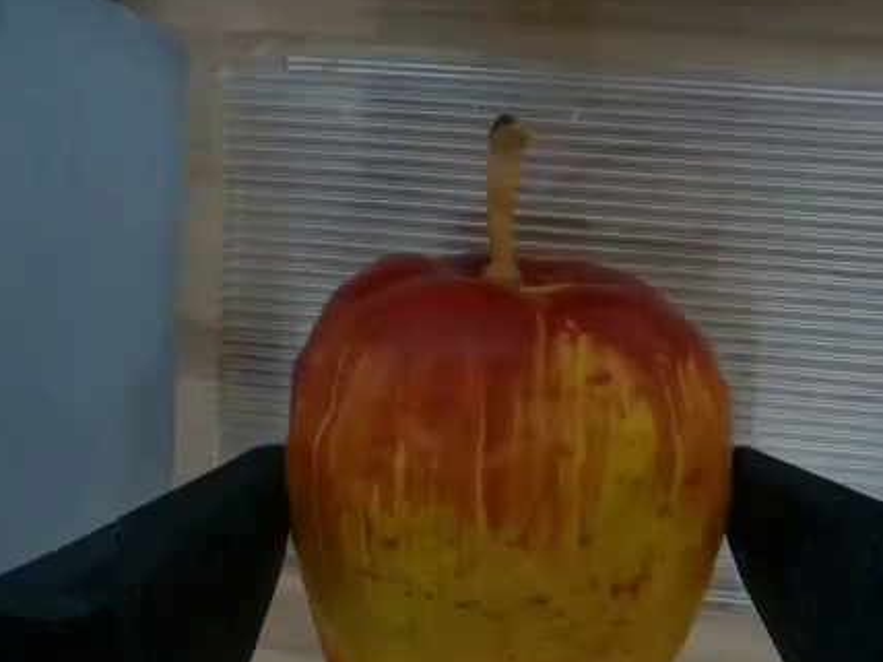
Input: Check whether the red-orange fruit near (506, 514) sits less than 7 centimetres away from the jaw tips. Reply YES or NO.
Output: YES
